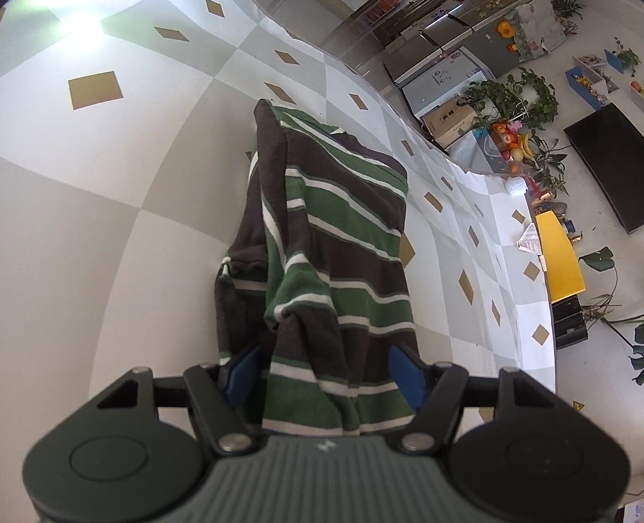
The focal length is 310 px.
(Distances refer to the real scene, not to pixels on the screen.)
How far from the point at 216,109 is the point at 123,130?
9.3 centimetres

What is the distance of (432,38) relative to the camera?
7.158 feet

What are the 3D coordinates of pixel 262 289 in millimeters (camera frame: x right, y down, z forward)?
(-34, 16, 175)

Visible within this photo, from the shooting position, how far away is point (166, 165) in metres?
0.180

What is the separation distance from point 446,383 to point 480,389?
0.045 feet

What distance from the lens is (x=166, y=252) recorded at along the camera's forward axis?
0.156 meters

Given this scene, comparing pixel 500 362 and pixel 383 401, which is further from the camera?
pixel 500 362

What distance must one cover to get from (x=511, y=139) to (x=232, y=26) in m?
1.942

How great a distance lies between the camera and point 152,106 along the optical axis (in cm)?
19.3

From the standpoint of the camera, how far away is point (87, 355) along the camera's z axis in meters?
0.105

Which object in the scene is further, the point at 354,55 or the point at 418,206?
the point at 354,55

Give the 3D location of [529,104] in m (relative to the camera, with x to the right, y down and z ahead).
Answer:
(1.429, -1.120, 1.595)

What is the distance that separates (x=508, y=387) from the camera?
0.237ft

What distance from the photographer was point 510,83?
1.720 meters

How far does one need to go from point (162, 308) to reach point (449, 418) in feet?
0.450

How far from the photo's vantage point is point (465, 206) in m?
0.738

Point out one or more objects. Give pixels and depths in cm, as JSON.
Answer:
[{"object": "garment", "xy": [340, 250], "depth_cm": 22.3}, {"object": "yellow stool", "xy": [560, 258], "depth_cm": 74.5}]

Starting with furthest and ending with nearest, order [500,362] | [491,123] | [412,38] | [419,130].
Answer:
[412,38] → [419,130] → [491,123] → [500,362]
